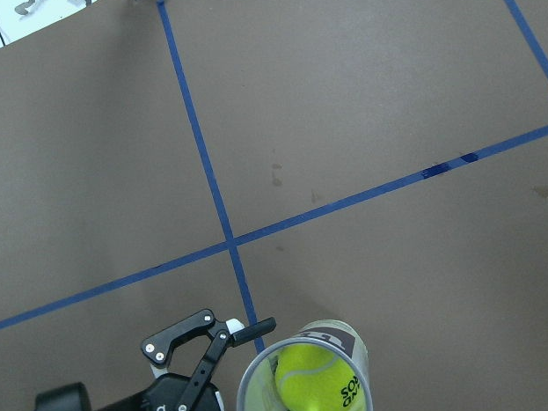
Estimate the extra distance from the camera to the spot at x=157, y=62 compared with the spot at x=409, y=130. I need it in inches. Number only.
3.4

What is the depth value of the spot at x=114, y=155? I need it in inches. Number only.
20.7

What is the distance between the camera and the spot at x=3, y=334? I need it in inches. Number only.
20.0

The spot at x=499, y=77 is less than 9 inches from camera, true?
No.

In this picture, how far from the camera is the spot at x=227, y=35? I need it in inches. Number only.
20.8

For this image, determine the depth of the spot at x=394, y=357. I need it in inches. Number only.
16.2

